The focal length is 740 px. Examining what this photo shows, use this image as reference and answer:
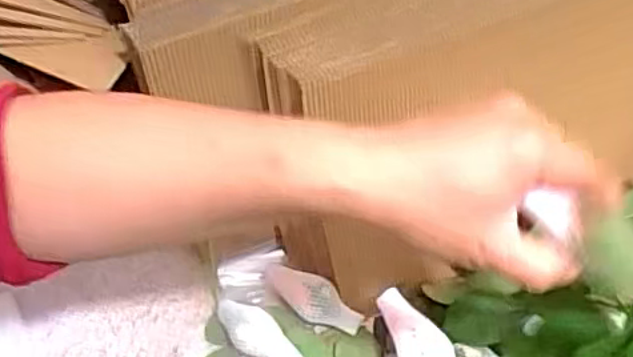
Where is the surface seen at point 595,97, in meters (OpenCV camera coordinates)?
(0.228, -0.066, 0.609)

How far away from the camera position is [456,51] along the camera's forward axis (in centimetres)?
51.0

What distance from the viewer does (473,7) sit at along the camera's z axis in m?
0.499

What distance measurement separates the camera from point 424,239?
0.329 m

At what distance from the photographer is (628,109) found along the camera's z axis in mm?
628

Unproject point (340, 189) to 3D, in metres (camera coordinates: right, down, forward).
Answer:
(0.010, 0.005, 0.324)

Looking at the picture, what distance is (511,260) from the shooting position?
0.322 meters

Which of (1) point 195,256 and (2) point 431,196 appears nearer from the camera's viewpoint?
(2) point 431,196

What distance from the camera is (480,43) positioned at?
1.662 ft

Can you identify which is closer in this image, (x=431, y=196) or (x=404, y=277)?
(x=431, y=196)

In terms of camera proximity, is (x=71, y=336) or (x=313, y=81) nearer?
(x=313, y=81)

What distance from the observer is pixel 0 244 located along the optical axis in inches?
14.07

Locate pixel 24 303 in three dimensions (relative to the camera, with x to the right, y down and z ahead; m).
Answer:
(-0.227, 0.097, 0.575)

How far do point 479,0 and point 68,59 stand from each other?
10.93 inches

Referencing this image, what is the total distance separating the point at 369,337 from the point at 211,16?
0.903 feet

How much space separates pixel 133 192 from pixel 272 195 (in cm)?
6.6

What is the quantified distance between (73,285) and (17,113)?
265 mm

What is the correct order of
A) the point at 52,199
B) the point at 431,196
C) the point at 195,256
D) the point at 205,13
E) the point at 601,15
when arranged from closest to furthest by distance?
the point at 431,196
the point at 52,199
the point at 205,13
the point at 601,15
the point at 195,256

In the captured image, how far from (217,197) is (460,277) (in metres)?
0.318

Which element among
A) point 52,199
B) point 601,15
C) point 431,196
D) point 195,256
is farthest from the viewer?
point 195,256

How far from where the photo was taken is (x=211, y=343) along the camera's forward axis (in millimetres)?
571

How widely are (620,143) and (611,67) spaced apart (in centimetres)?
8.6

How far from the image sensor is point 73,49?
1.614 ft
